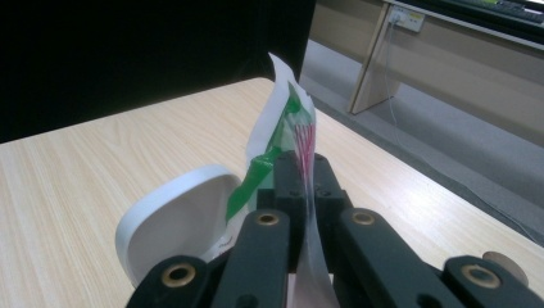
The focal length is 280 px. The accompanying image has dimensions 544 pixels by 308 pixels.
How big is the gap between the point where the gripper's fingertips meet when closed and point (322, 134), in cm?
40.5

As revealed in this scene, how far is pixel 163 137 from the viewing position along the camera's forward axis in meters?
0.43

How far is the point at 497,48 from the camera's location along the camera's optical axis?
4.004 feet

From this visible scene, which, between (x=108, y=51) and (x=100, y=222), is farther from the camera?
(x=108, y=51)

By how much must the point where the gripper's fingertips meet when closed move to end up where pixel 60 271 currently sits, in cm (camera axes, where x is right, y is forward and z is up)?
(-21.2, 15.5, -10.4)

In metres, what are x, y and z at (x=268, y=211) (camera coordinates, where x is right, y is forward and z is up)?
(-0.001, 0.076, -0.015)

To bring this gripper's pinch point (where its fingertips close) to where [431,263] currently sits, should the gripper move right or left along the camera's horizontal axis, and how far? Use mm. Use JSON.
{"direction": "right", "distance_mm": 183}

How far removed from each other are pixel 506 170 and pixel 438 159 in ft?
1.41

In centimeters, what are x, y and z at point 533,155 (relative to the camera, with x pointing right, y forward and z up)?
(175.2, 184.8, -0.6)

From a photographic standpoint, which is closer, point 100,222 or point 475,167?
point 100,222

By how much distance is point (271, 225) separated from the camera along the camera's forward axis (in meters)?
0.07

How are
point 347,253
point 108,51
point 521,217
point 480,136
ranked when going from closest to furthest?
point 347,253, point 108,51, point 521,217, point 480,136

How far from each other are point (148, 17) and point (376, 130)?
1542mm

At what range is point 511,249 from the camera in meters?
0.36

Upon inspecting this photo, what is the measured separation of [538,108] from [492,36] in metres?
0.38

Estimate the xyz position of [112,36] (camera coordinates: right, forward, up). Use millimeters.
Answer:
(-345, 601, 257)

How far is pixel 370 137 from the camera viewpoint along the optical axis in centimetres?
173.4

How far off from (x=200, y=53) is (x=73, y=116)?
14.53 inches

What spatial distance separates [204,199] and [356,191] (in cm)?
30.1

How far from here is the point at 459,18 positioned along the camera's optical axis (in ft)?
3.64

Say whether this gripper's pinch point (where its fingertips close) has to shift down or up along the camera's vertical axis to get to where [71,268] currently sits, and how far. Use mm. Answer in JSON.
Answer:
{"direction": "down", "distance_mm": 103}

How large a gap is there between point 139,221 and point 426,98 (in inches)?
101.21

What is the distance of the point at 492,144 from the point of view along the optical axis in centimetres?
188.0

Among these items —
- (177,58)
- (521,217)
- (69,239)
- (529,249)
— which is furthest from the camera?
(521,217)

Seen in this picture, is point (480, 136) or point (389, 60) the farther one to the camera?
point (480, 136)

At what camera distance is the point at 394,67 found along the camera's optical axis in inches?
61.86

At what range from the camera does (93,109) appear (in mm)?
640
